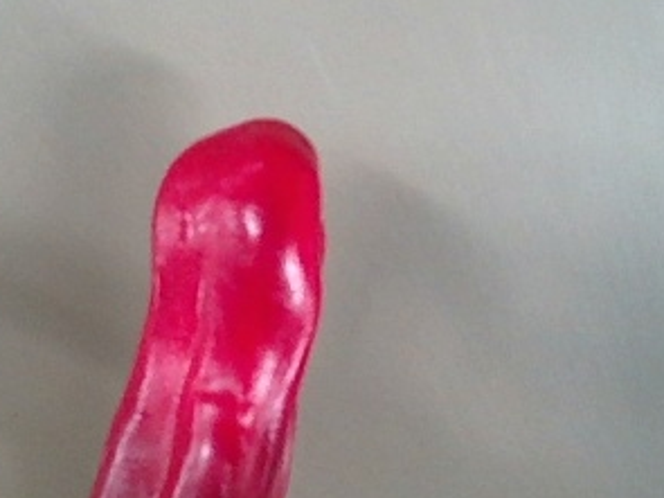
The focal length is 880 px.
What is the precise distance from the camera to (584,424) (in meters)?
0.21

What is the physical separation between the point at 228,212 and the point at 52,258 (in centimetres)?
8.7

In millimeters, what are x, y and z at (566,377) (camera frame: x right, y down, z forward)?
(53, 30, 208)

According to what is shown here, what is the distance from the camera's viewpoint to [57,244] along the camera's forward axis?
0.637 ft

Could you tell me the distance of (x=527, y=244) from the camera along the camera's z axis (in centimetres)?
20.0

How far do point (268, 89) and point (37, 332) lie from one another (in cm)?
7.8

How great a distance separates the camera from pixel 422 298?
0.661 feet

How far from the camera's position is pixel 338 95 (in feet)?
0.62

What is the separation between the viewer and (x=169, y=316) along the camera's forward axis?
12.7 cm

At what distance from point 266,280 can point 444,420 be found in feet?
0.33

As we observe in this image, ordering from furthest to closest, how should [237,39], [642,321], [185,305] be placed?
[642,321], [237,39], [185,305]

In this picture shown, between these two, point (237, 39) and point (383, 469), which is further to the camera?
point (383, 469)

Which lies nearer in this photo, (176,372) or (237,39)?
(176,372)

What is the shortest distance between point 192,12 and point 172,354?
8.7cm

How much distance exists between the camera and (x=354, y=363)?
0.20 m

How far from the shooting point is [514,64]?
0.19 m

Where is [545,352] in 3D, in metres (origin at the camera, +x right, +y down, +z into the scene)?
(0.048, 0.024, 0.207)

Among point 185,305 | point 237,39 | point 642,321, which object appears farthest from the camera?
point 642,321

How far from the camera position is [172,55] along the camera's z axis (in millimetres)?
186

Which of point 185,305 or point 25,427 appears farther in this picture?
point 25,427

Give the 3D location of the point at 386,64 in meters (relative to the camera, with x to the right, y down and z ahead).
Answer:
(0.011, -0.039, 0.189)

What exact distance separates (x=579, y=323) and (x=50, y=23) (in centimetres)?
13.5
